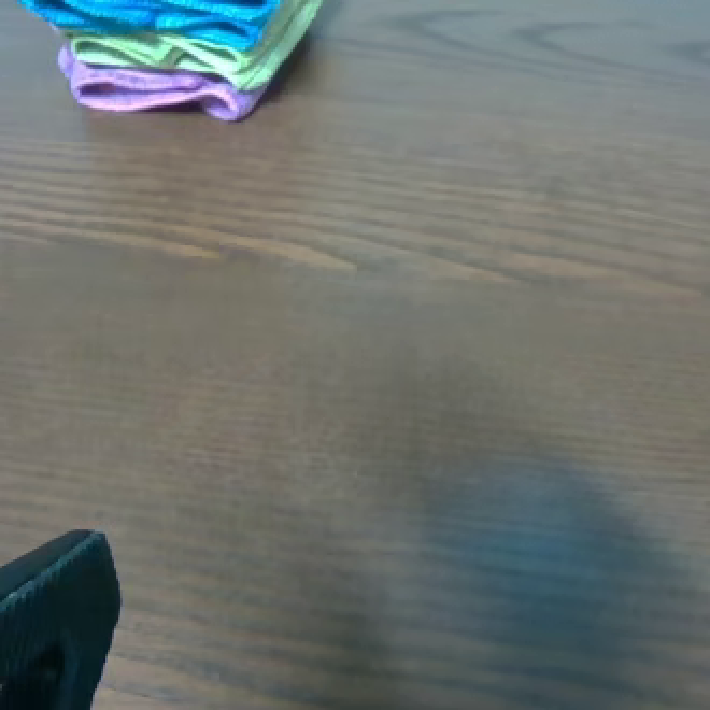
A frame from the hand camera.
Operator: Distance and direction, both horizontal and vertical, from the gripper's aim to the green cloth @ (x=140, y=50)? A rough figure will do.
Robot: Left 15 cm; up 4 cm
Operator: find the forward offset of the green cloth from the fingertips along the tool axis
A rough figure will do.
Robot: 31 cm
